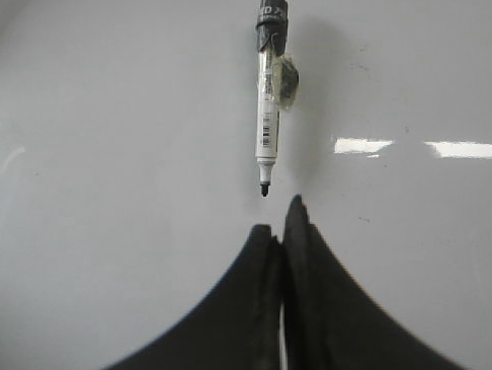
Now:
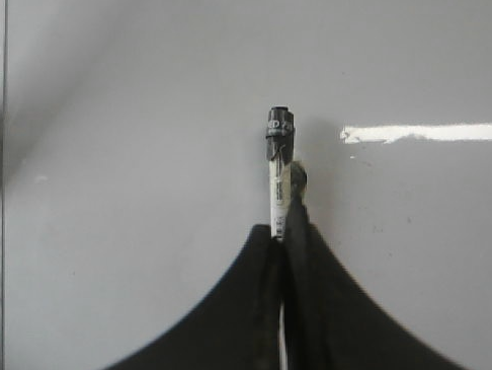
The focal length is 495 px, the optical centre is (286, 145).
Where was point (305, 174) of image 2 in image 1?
[297, 74]
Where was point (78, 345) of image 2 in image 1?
[34, 254]
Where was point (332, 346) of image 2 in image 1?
on the gripper
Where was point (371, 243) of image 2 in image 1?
[364, 152]
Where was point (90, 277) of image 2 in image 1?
[53, 179]
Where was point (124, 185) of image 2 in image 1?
[98, 80]
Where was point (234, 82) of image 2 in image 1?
out of view
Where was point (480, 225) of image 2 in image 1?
[482, 137]
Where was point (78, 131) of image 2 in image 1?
[51, 21]
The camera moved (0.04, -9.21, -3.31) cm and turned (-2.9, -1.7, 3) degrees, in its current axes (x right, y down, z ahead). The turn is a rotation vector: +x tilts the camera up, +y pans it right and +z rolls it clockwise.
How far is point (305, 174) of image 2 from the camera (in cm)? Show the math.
Match in image 1: (297, 74)
Lens distortion: small
With the camera's turn undone = (297, 74) rotated by (2.9, 1.7, -3) degrees = (307, 47)
Disparity in y = 47 - 174 = -127 px
Pixels from centre = 47 - 145 = -98 px
Depth = (focal length * move down - pixels from centre * move ahead) / disparity = (495 * (-9.21) - (-98) * (-3.31)) / (-127) = (-4558.95 - 324.38) / (-127) = -4883.33 / (-127) = 38.5 cm
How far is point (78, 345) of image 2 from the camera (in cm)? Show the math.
Match in image 1: (34, 254)
Lens distortion: small
With the camera's turn undone = (34, 254) rotated by (2.9, 1.7, -3) degrees = (60, 239)
Disparity in y = 239 - 345 = -106 px
Pixels from centre = 239 - 145 = 94 px
Depth = (focal length * move down - pixels from centre * move ahead) / disparity = (495 * (-9.21) - 94 * (-3.31)) / (-106) = (-4558.95 - (-311.14)) / (-106) = -4247.81 / (-106) = 40.1 cm
